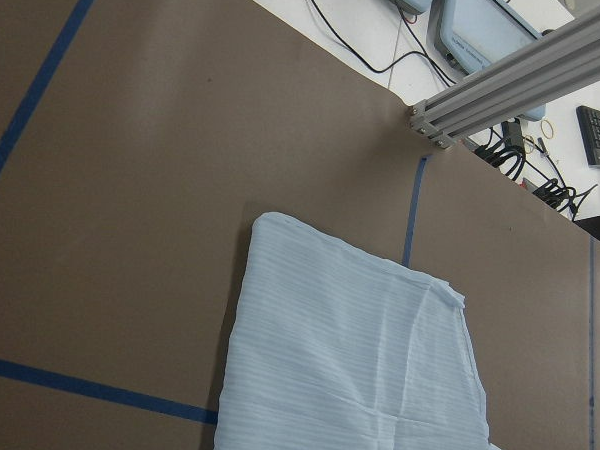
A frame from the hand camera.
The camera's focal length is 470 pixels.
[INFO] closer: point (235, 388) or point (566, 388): point (235, 388)
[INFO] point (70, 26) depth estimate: 37.7 cm
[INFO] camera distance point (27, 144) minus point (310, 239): -12.2 cm
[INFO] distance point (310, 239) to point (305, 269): 3.1 cm
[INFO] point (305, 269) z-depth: 45.5 cm
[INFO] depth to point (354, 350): 46.7 cm
